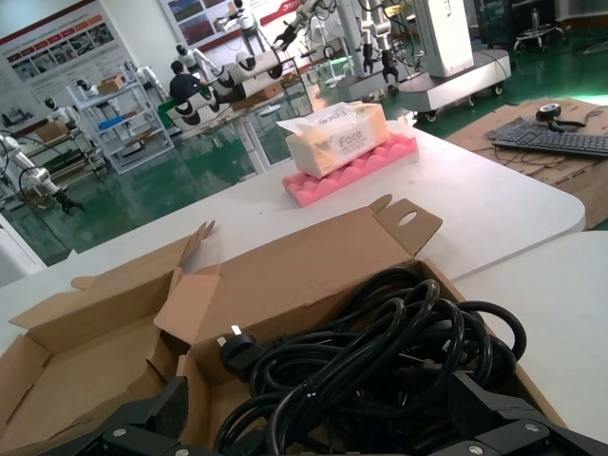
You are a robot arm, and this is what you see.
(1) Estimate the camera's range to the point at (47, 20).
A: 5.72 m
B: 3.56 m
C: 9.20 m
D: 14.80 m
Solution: A: 5.72 m
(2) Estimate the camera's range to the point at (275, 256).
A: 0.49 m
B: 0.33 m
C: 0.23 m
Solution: A: 0.49 m
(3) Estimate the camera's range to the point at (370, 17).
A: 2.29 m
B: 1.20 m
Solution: A: 2.29 m
